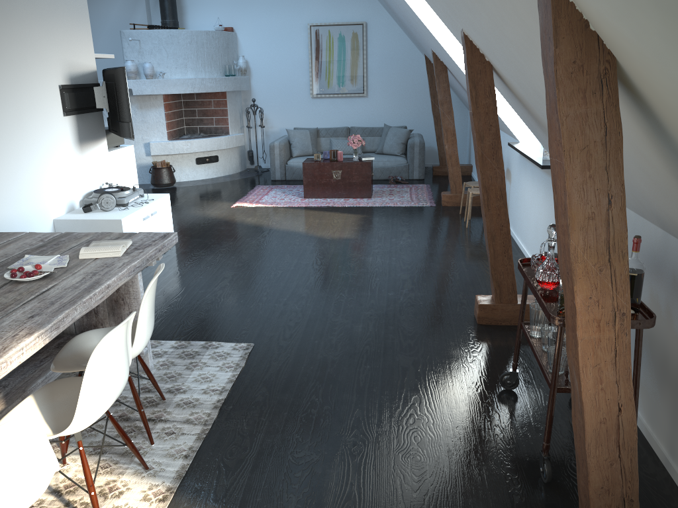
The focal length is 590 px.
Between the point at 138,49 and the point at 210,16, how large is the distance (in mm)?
1645

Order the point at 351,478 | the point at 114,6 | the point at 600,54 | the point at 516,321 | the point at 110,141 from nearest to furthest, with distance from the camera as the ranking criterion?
1. the point at 600,54
2. the point at 351,478
3. the point at 516,321
4. the point at 110,141
5. the point at 114,6

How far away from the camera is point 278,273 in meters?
5.03

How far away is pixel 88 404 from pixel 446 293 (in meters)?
2.97

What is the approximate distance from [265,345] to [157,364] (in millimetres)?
660

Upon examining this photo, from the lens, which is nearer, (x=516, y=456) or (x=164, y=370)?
(x=516, y=456)

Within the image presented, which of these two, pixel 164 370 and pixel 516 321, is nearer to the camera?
pixel 164 370

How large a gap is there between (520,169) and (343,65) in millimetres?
5202

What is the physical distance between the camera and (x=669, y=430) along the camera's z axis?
2.49 m

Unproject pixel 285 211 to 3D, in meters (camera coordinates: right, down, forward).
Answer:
(-0.67, -0.53, 7.27)

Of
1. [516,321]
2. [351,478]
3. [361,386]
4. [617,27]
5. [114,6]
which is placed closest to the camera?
[617,27]

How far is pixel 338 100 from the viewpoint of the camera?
10130 mm

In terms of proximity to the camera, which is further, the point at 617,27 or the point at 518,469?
the point at 518,469

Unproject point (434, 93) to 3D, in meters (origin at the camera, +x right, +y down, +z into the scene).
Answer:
(1.47, -2.48, 9.07)

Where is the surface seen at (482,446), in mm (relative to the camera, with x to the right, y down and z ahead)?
(651, 876, 2666)

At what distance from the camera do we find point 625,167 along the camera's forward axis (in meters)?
2.29

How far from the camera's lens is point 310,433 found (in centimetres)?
280

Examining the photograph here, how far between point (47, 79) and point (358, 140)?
4016 millimetres

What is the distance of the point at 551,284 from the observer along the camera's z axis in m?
2.52

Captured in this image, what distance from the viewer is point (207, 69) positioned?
9.37m

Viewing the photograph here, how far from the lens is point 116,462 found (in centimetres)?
261

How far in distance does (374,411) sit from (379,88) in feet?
26.0

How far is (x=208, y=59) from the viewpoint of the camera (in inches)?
368
